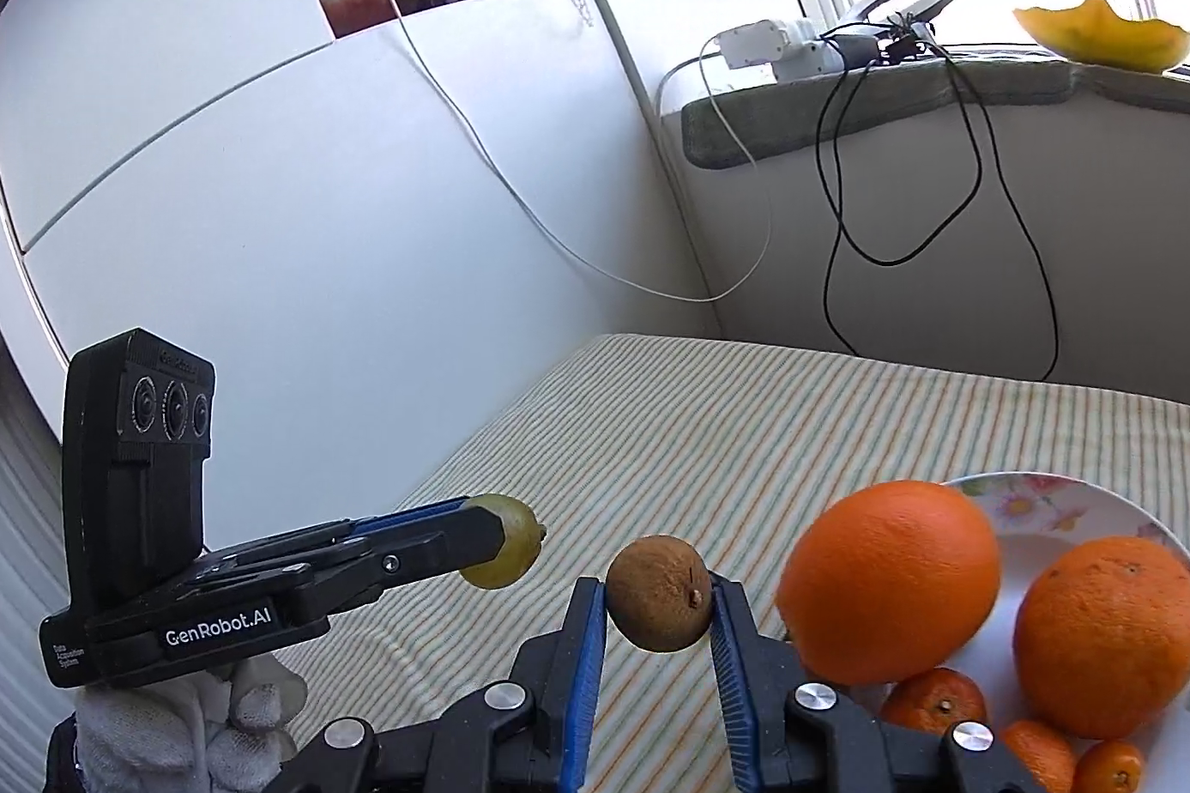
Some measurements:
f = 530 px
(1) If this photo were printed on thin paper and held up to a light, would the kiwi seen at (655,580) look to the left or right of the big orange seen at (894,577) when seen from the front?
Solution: left
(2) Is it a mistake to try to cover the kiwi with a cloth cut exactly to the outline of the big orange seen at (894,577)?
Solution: no
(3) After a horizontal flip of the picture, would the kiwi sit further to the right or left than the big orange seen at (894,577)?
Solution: right
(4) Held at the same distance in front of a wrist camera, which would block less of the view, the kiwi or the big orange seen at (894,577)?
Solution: the kiwi
